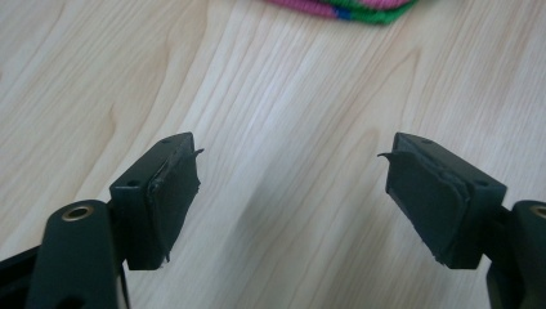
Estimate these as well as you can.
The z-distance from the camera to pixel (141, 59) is 0.170 m.
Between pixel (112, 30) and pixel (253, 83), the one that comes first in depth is pixel (253, 83).
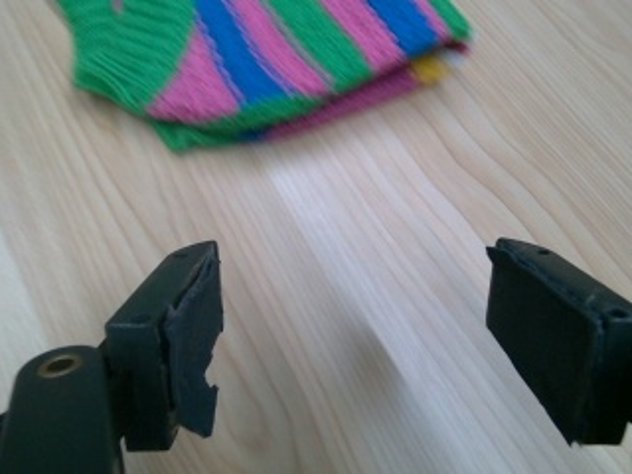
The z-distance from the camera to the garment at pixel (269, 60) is 0.154 m.
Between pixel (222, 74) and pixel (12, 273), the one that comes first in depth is pixel (12, 273).
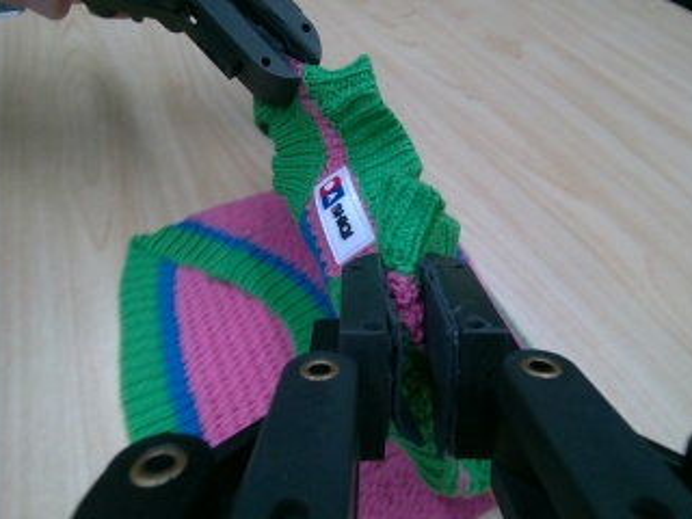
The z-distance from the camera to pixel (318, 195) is 0.154 m.
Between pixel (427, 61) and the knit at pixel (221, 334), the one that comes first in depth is the knit at pixel (221, 334).
